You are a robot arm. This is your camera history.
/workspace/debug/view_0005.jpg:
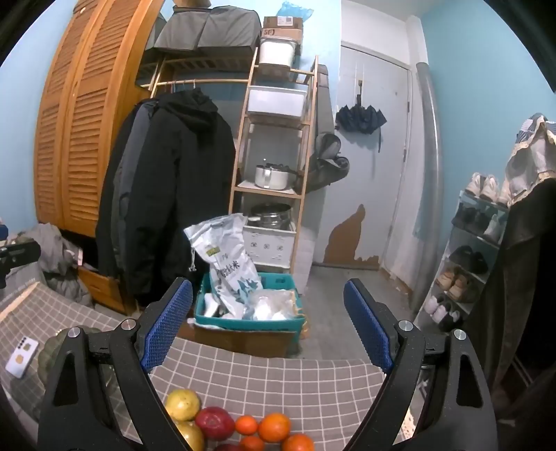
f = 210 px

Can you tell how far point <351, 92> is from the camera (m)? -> 1.40
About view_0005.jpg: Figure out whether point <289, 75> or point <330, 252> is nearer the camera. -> point <289, 75>
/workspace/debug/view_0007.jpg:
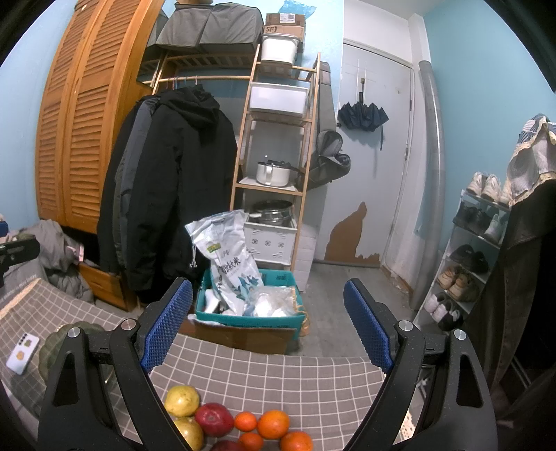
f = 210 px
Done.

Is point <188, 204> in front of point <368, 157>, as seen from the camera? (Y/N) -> Y
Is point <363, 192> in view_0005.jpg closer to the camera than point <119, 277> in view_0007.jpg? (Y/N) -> N
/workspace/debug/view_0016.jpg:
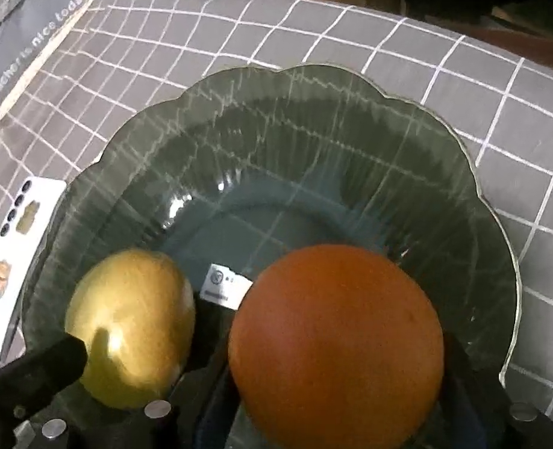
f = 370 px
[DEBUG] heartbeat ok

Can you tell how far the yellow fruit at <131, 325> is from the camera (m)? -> 0.14
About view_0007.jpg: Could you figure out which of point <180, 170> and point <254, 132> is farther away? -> point <254, 132>
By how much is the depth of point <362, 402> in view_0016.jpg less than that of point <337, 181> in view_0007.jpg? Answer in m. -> 1.55
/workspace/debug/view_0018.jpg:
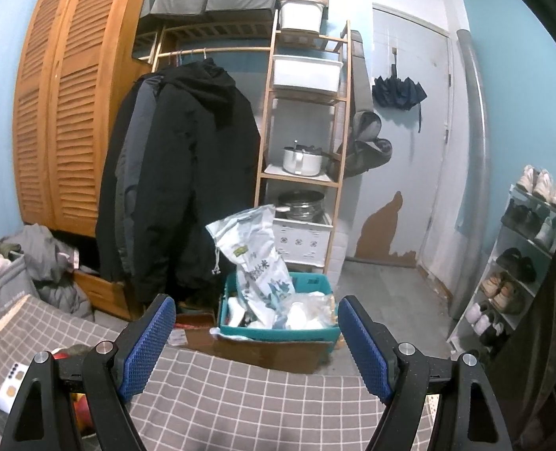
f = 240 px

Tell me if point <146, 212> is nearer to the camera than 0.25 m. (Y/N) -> N
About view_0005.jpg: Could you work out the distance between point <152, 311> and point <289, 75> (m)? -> 1.12
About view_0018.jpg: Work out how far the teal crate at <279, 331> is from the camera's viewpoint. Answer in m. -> 0.61
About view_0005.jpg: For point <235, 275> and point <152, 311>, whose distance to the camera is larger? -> point <235, 275>
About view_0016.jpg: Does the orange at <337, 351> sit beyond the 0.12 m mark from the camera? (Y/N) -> N
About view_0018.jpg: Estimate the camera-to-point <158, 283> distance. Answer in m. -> 0.68
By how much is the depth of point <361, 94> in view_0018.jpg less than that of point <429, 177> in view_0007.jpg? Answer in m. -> 0.52
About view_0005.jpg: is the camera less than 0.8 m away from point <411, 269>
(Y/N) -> N
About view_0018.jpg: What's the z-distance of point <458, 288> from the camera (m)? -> 1.19
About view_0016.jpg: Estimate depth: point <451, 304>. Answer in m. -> 0.12
